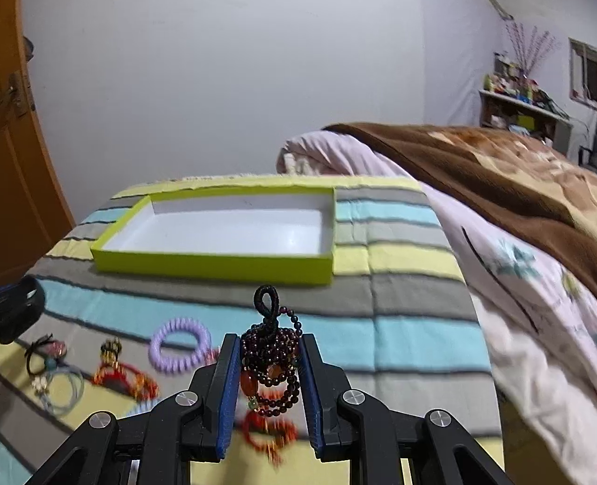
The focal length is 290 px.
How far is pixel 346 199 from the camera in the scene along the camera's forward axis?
0.397 m

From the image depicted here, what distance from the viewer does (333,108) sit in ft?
4.591

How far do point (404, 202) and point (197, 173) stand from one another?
1160mm

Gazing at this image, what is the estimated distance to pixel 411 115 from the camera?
1596 millimetres

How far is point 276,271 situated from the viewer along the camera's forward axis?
25.2 centimetres

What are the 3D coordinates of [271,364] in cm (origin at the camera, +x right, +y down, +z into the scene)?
(-1.1, 5.1, 11.3)

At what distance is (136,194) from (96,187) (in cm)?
93.3

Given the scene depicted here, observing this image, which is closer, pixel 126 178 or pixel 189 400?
pixel 189 400

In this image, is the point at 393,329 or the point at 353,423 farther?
the point at 393,329

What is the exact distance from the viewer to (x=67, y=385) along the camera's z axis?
0.161 metres

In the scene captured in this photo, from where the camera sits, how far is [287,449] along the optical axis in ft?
0.455

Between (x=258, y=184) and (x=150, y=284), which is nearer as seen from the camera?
(x=150, y=284)

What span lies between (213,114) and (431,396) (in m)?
1.341

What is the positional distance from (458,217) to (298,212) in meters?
0.268

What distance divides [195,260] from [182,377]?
11.2cm

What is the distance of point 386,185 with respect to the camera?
1.411 ft

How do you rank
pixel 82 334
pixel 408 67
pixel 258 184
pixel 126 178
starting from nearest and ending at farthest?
pixel 82 334 → pixel 258 184 → pixel 126 178 → pixel 408 67

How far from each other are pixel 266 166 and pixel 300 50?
0.636m

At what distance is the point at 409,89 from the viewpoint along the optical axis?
1498mm

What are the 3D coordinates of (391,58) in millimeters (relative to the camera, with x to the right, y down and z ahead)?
(559, -1065, 1357)

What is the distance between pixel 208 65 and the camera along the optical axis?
3.529 ft

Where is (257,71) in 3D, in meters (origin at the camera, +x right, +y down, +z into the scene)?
(-0.169, -0.808, 1.170)

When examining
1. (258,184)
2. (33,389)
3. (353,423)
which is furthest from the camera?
(258,184)
